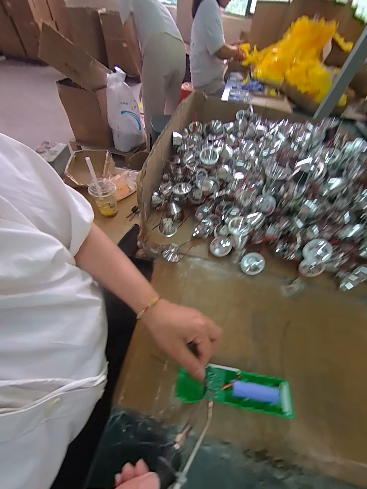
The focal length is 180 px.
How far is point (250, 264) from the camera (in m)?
0.353
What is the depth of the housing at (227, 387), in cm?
24.1
